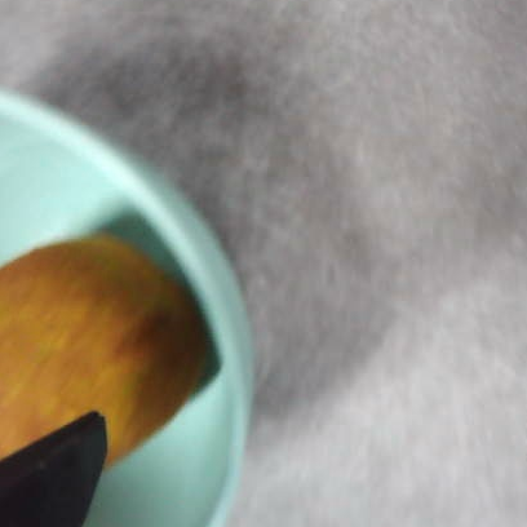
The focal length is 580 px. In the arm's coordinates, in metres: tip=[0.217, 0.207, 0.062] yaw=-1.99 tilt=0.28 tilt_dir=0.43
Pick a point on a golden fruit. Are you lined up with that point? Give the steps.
Golden fruit: at (56, 355)
Spot straight below the gripper: (354, 367)
Offset right in the image ≈ -0.057 m
Offset up in the image ≈ 0.014 m
Image right, in the arm's axes = (cos(yaw), sin(yaw)) = (cos(-1.99), sin(-1.99)) = (-0.407, -0.913)
Image up, in the arm's axes = (-sin(yaw), cos(yaw)) = (0.913, -0.407)
Move = offset right × image right + offset up × image up = -0.057 × (-0.407, -0.913) + 0.014 × (0.913, -0.407) = (0.036, 0.046) m
New position = tip + move = (0.217, 0.207) + (0.036, 0.046) = (0.253, 0.253) m
Length of the move = √(0.036² + 0.046²) = 0.058 m
Lined up (within 0.02 m)? 0.058 ≥ 0.02, so no
